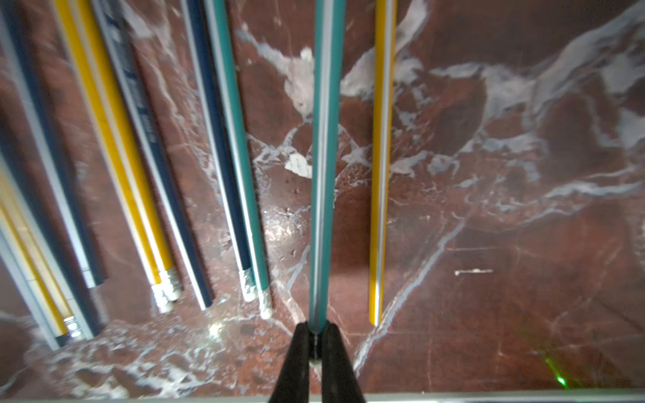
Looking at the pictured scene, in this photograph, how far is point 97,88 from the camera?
10.0cm

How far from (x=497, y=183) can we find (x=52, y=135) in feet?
0.698

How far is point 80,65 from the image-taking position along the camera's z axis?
9.6 centimetres

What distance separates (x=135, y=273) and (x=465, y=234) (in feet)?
0.614

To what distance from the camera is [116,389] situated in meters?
0.179

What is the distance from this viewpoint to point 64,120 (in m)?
0.112

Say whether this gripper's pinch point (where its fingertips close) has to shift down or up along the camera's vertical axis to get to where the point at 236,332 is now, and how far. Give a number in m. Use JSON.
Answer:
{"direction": "down", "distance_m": 0.028}

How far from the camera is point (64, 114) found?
11.0 centimetres

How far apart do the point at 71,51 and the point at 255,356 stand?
0.580 ft

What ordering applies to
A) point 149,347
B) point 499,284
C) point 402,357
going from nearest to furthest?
point 499,284
point 402,357
point 149,347

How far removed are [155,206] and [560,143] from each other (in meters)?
0.191

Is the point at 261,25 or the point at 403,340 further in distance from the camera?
the point at 403,340

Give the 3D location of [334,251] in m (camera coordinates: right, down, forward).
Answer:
(0.010, 0.024, 0.121)

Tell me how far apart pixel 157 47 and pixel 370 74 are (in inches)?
3.57

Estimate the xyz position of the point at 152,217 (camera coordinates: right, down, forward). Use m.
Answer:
(-0.085, 0.007, 0.119)

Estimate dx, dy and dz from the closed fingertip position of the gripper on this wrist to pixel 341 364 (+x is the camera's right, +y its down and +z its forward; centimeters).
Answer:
(0.7, -0.4, -2.6)

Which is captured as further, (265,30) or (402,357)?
(402,357)

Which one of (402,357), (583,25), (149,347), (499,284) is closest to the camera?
(583,25)

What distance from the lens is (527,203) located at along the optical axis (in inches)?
4.06

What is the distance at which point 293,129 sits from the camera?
103 millimetres

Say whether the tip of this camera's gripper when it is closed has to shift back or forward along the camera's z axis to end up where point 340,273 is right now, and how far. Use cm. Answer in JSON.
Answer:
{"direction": "forward", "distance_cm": 3.0}

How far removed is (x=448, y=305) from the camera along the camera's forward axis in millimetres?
124

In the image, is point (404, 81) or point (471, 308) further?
point (471, 308)

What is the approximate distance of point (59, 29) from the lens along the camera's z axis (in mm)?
98

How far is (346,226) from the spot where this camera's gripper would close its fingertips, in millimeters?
47

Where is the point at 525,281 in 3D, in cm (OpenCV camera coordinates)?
(10.8, 3.7, 11.5)

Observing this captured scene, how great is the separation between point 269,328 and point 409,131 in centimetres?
13.2
